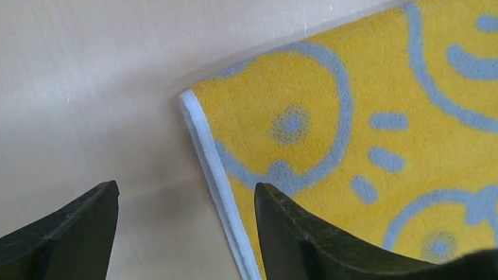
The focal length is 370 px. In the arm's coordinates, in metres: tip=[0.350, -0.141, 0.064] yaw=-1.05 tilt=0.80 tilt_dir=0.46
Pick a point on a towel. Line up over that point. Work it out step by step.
Towel: at (367, 134)
Where the gripper would land: (183, 171)
Error right in the image ≈ 0.098 m
Error up in the image ≈ 0.019 m
Image right, in the arm's axes = (cos(yaw), sin(yaw)) = (cos(-1.05), sin(-1.05)) = (0.498, -0.867)
Image up, in the arm's axes = (-sin(yaw), cos(yaw)) = (0.867, 0.498)
Move = error right × image right + error up × image up = 0.098 × (0.498, -0.867) + 0.019 × (0.867, 0.498) = (0.065, -0.076) m
Goal = tip + move = (0.350, -0.141) + (0.065, -0.076) = (0.415, -0.217) m
Length of the move = √(0.065² + (-0.076)²) = 0.100 m
Lined up already (within 0.02 m)? 0.100 ≥ 0.02, so no
